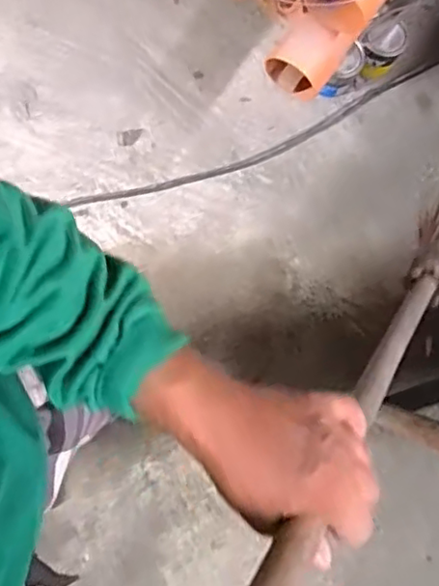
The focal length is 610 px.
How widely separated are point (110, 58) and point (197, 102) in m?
0.230

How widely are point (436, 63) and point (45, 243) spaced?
4.232 ft

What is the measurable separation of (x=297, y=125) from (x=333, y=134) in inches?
3.28

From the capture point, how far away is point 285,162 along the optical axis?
52.59 inches

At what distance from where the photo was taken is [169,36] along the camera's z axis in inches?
53.14

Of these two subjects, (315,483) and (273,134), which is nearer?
(315,483)

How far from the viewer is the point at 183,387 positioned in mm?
386

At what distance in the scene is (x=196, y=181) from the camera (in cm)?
133.2

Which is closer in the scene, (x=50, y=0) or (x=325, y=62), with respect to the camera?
(x=325, y=62)

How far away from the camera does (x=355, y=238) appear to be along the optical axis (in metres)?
1.320

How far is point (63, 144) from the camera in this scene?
132.1cm

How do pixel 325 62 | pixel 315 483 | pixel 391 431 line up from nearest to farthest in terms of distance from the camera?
pixel 315 483
pixel 325 62
pixel 391 431

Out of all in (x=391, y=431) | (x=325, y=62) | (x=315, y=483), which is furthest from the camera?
(x=391, y=431)

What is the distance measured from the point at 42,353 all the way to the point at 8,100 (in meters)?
1.108

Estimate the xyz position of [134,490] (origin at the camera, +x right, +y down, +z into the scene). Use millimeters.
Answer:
(-164, 362, 1296)

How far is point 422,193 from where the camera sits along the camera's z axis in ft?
4.286

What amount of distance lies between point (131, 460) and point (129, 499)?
69mm

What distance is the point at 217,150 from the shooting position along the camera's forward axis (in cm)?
133.8

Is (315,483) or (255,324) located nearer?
(315,483)

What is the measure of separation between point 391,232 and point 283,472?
3.286 feet

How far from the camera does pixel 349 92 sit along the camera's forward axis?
4.418 ft

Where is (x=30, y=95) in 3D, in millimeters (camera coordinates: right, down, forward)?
(-432, -449, 1314)

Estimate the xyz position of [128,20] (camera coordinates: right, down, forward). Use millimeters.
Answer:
(-217, -645, 1339)
